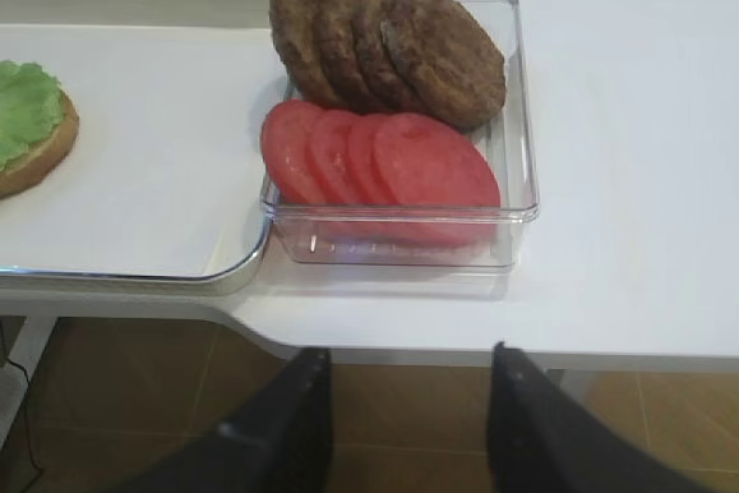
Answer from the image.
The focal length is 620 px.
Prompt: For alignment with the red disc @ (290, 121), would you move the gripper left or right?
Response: Left

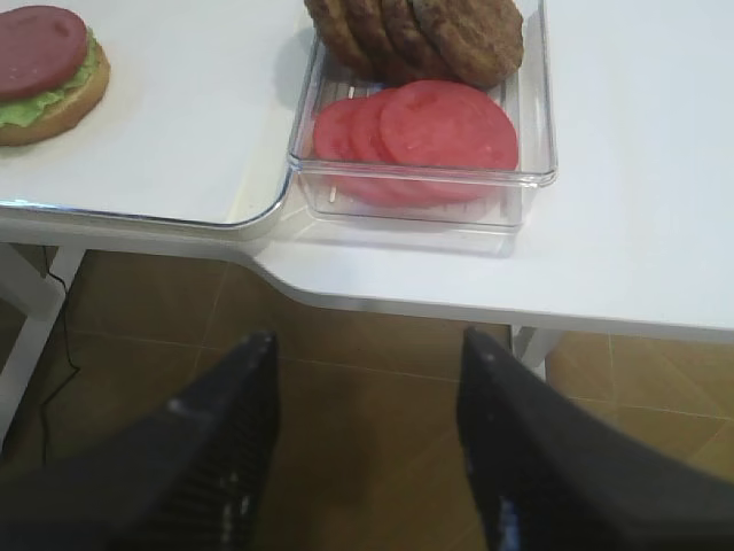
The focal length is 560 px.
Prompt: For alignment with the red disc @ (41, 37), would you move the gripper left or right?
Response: Left

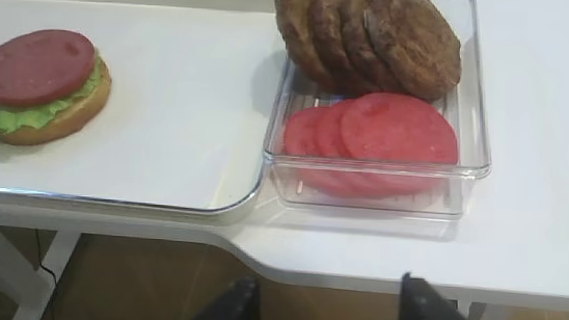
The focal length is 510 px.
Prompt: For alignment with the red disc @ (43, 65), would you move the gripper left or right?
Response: Left

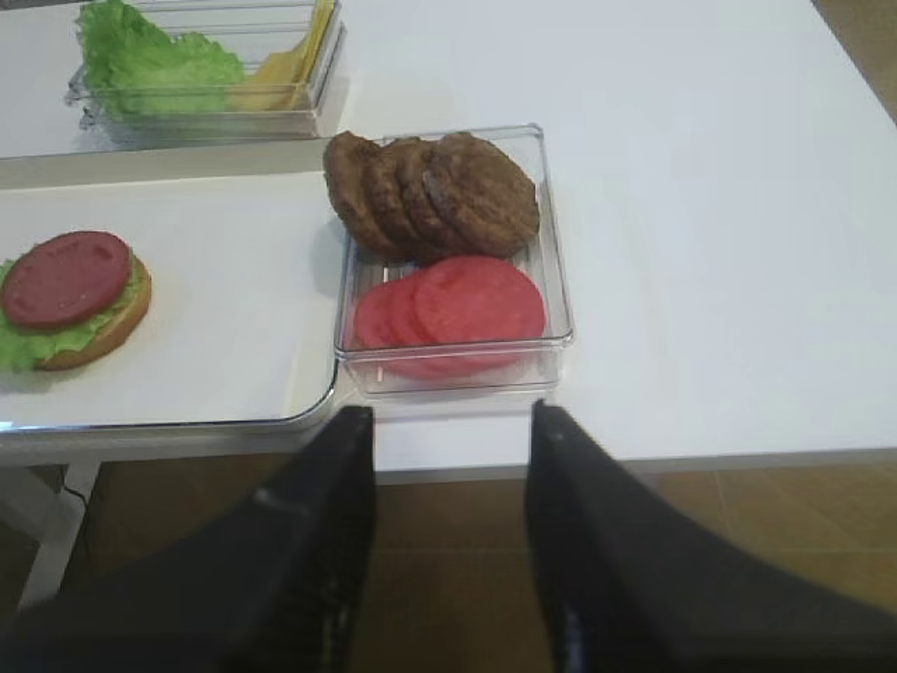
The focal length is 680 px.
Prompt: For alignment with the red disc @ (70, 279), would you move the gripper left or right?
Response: Left

